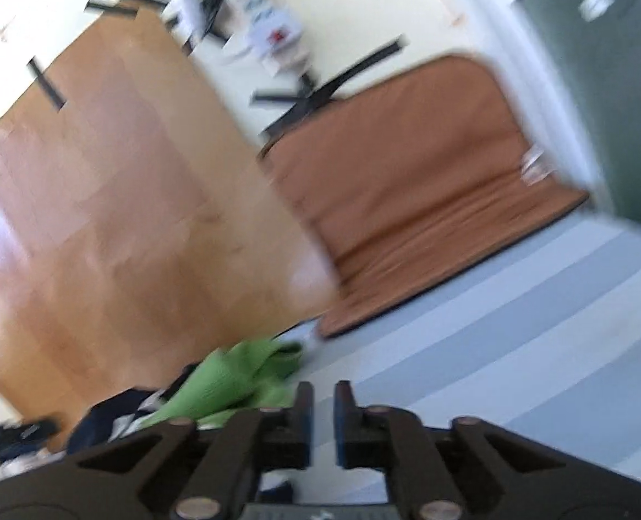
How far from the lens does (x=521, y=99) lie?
0.424 metres

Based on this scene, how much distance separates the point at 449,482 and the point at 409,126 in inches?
16.96

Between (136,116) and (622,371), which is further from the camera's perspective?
(136,116)

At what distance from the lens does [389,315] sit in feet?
1.581

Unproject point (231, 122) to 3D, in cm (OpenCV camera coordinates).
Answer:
(-10.4, -16.4, 46.1)

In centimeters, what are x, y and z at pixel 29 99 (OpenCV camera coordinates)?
(-42.2, -24.9, 46.1)

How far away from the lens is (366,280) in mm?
479

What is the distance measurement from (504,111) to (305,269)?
307 millimetres

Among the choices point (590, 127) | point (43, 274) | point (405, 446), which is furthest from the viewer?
point (43, 274)

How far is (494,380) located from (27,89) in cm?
68.9

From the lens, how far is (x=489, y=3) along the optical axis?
0.397 metres

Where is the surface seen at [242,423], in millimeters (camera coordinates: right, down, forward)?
(-18, 37, 87)

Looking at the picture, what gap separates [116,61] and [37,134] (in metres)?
0.163

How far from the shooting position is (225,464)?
67mm

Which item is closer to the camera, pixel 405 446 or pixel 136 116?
pixel 405 446

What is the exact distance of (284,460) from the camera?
86 millimetres

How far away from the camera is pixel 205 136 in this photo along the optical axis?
0.468m

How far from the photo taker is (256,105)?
0.455m

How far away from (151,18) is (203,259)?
328 millimetres

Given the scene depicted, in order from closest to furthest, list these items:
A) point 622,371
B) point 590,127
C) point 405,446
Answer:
1. point 405,446
2. point 622,371
3. point 590,127

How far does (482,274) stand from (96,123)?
52.1 cm

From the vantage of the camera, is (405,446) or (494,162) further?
(494,162)

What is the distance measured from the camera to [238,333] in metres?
0.539
